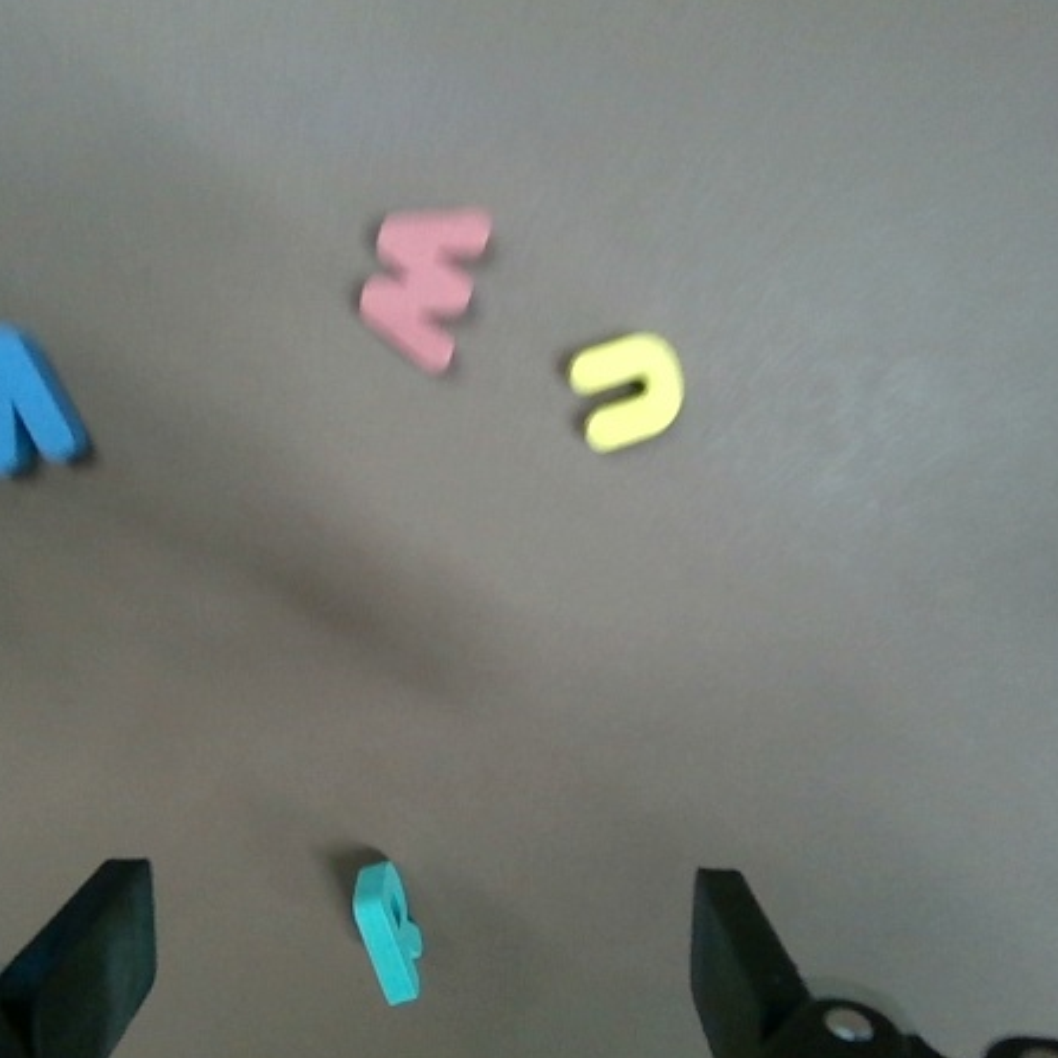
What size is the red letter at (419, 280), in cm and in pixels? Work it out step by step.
True size ≈ 3.2 cm
Opposite edges: (399, 348), (441, 210)
Size in the image = sqrt((441 - 399)^2 + (348 - 210)^2) = 144 px
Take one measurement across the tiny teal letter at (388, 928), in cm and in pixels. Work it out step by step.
True size ≈ 3.8 cm
Opposite edges: (365, 865), (415, 1000)
Size in the image = sqrt((415 - 365)^2 + (1000 - 865)^2) = 144 px
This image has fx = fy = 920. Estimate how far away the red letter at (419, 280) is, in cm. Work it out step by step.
Distance = focal length * true size / size in the image = 920 * 3.2 / 144 = 20.4 cm
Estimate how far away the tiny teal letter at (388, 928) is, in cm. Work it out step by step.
Distance = focal length * true size / size in the image = 920 * 3.8 / 144 = 24.3 cm
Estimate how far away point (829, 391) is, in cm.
22.5
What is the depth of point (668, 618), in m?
0.241
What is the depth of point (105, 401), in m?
0.218
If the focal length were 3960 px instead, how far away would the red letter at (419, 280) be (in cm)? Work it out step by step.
Distance = focal length * true size / size in the image = 3960 * 3.2 / 144 = 88.0 cm
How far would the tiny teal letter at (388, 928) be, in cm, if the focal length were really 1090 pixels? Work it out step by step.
Distance = focal length * true size / size in the image = 1090 * 3.8 / 144 = 28.8 cm
